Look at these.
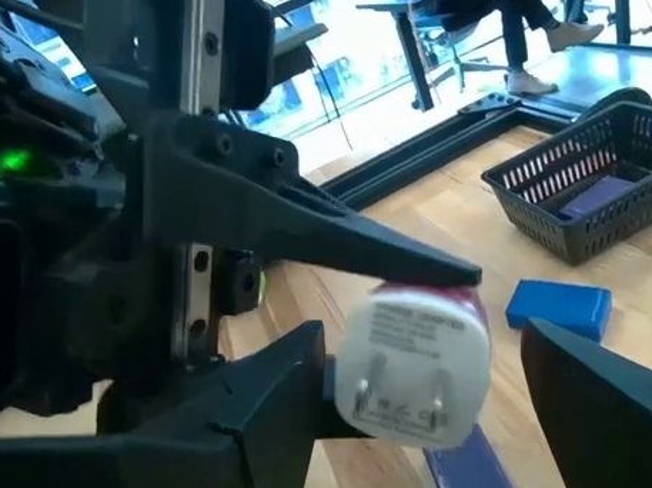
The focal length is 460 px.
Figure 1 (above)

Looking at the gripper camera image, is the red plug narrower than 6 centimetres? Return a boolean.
True
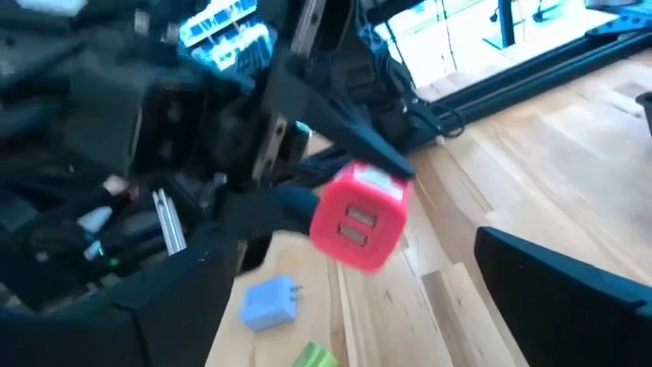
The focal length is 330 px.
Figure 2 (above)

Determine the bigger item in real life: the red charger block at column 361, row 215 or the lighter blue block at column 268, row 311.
lighter blue block
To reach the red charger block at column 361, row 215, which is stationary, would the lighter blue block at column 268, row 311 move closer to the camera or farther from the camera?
closer
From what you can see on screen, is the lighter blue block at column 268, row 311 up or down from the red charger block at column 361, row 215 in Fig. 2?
down
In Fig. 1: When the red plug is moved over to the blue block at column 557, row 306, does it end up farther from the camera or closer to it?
farther
